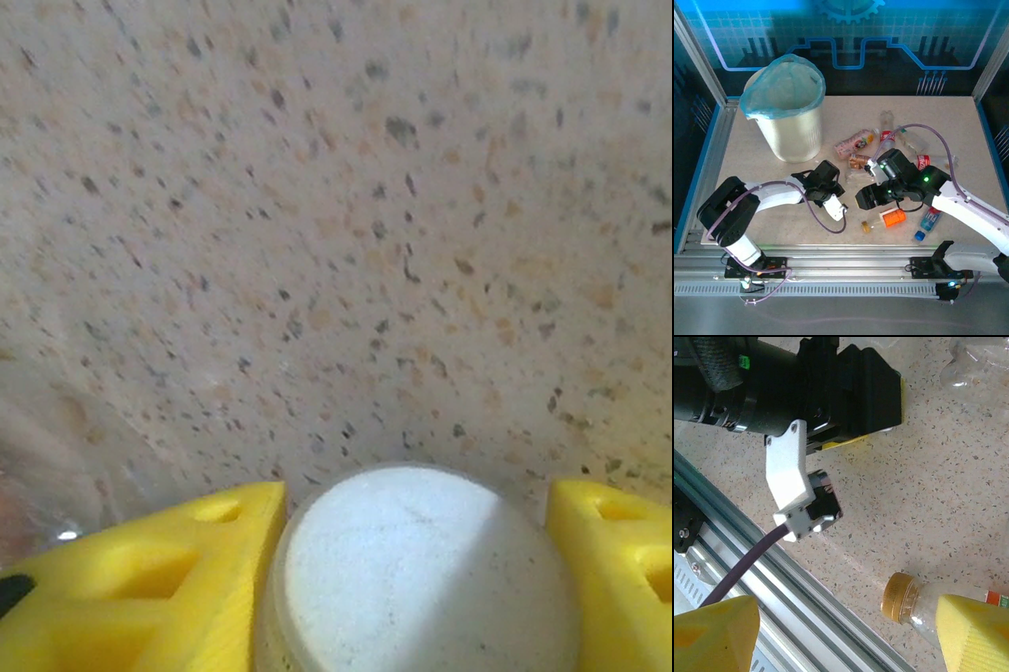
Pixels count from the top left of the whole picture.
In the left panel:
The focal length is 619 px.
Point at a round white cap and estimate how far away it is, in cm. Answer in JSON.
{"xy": [416, 577], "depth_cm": 7.5}
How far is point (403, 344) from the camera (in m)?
0.10
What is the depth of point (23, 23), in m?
0.11
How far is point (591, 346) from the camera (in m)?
0.08
